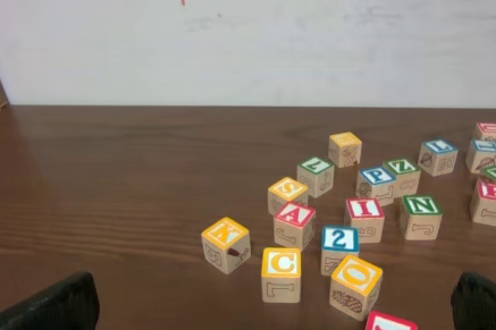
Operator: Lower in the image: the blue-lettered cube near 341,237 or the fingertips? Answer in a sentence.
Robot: In the image, the fingertips appear lower than the blue-lettered cube near 341,237.
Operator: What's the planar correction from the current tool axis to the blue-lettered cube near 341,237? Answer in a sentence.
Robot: Go 5.7 cm right and 11.6 cm down.
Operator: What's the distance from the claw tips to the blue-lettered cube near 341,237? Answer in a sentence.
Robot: It's 21.7 cm.
